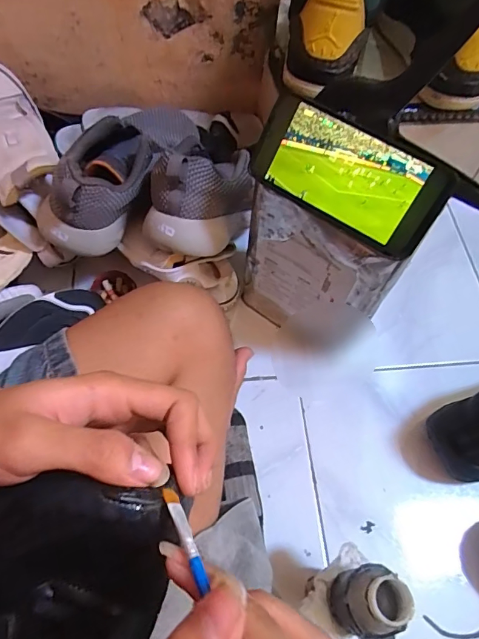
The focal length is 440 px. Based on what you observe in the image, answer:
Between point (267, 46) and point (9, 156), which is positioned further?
point (267, 46)

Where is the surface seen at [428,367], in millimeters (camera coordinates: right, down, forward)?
(255, 64, 595)

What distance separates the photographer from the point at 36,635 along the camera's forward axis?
0.23m

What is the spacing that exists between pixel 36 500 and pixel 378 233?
1.062ft

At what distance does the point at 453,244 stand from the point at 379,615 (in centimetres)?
56.6

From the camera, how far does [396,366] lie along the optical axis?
594mm

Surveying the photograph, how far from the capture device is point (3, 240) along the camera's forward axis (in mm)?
549

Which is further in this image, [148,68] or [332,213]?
[148,68]

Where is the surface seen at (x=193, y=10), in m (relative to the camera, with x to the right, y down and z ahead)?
(-0.064, -0.430, 0.611)

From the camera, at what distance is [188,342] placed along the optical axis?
0.39 m

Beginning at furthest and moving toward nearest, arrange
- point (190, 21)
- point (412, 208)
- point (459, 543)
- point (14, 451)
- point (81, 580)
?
point (190, 21) → point (459, 543) → point (412, 208) → point (81, 580) → point (14, 451)

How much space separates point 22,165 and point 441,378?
0.58 metres

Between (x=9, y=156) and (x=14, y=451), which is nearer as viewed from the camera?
(x=14, y=451)

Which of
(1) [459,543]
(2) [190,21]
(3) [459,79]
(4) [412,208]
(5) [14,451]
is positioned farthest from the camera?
(2) [190,21]

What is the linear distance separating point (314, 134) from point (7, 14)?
47.8 centimetres

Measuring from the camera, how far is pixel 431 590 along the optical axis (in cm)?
47.3

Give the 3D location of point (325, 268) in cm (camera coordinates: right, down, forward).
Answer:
(9.0, -5.3, 46.1)

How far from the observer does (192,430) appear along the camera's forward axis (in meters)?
0.22

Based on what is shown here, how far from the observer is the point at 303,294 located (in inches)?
20.94

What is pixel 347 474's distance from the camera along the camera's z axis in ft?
1.72

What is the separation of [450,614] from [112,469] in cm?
45.9

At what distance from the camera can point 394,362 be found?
0.60 meters

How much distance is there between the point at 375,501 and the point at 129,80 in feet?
2.27
